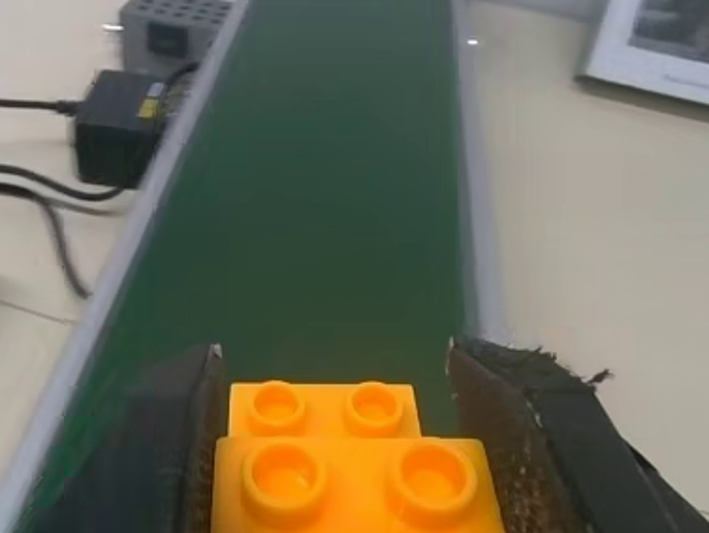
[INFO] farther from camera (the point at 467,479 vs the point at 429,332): the point at 429,332
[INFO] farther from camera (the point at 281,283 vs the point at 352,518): the point at 281,283
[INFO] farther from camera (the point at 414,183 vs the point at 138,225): the point at 414,183
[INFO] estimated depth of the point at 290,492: 9 cm
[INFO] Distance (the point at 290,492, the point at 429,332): 12 cm
